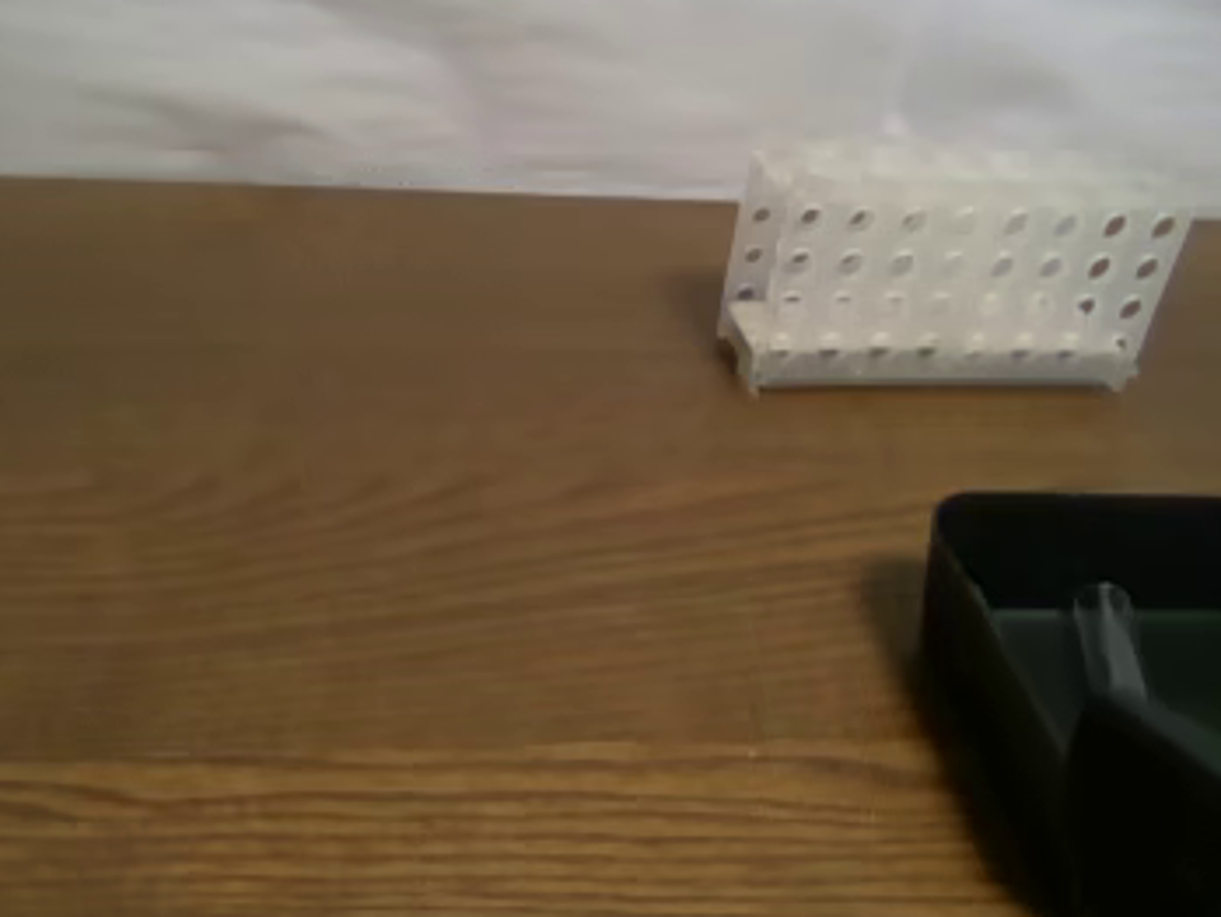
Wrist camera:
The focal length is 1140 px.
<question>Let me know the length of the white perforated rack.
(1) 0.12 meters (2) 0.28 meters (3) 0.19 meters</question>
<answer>3</answer>
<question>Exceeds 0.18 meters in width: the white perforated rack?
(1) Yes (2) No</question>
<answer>2</answer>
